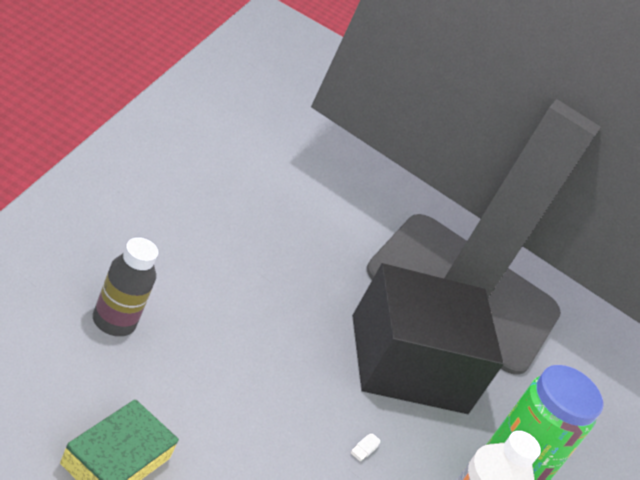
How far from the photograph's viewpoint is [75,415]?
1.085m

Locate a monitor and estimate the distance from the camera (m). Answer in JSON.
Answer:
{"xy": [505, 143], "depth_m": 1.323}

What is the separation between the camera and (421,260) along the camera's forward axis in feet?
4.714

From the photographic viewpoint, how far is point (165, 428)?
1.075m

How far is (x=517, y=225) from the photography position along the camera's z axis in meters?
1.330

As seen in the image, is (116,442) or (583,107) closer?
(116,442)

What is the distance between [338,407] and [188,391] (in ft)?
0.522

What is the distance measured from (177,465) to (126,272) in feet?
0.610

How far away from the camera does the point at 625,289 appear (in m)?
1.334

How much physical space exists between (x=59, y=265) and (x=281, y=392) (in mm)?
258

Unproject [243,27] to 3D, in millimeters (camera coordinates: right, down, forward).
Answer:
(-108, -300, 1700)

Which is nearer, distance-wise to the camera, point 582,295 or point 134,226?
point 134,226

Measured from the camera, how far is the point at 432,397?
4.134 feet

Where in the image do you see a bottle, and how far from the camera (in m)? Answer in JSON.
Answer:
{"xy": [126, 289], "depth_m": 1.135}

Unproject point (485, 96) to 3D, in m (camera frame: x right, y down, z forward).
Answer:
(0.180, -0.156, 1.309)

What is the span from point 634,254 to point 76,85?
66.56 inches

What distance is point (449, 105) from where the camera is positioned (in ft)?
4.374

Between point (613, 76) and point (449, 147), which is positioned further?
point (449, 147)

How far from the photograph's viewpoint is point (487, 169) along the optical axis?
134.7 centimetres
